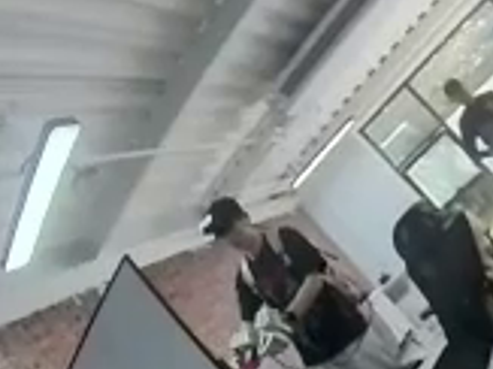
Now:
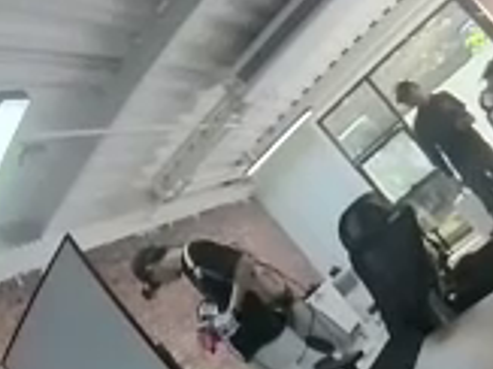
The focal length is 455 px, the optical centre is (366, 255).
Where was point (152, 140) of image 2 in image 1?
[199, 158]
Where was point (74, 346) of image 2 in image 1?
[134, 361]
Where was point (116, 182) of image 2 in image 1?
[167, 201]
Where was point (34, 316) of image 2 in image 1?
[95, 334]
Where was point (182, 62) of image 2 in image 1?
[226, 80]
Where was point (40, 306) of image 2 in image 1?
[101, 325]
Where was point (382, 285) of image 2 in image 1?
[438, 292]
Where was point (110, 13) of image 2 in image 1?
[152, 37]
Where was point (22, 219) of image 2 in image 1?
[78, 240]
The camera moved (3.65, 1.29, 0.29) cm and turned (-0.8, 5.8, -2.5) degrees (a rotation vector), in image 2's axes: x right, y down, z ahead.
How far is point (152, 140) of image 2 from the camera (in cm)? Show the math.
Match in image 1: (199, 158)
Lens distortion: too large to triangulate
Estimated depth ~ 399.5 cm
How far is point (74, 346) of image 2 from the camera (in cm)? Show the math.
Match in image 1: (134, 361)
Lens distortion: too large to triangulate
Estimated depth ~ 187.2 cm
